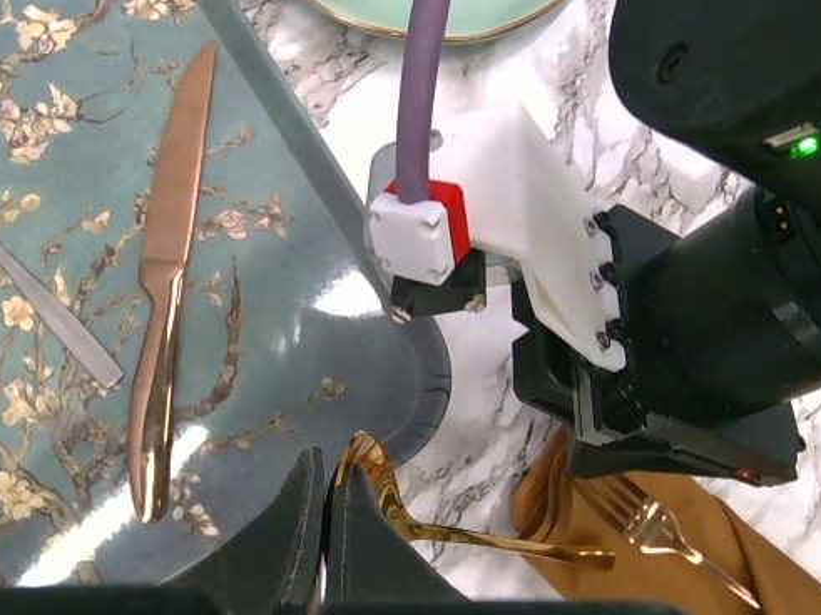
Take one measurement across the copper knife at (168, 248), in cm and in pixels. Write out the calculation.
Physical size: about 20.4 cm
Opposite edges: (139, 518), (188, 68)
Size in the image = sqrt((188 - 139)^2 + (518 - 68)^2) = 453 px
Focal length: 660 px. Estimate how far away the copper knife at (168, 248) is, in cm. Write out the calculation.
Depth = focal length * physical size / size in the image = 660 * 20.4 / 453 = 29.7 cm
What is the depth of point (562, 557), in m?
0.293
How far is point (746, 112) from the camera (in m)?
0.094
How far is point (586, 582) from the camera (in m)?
0.293
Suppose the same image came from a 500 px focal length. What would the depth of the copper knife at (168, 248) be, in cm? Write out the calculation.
Depth = focal length * physical size / size in the image = 500 * 20.4 / 453 = 22.5 cm
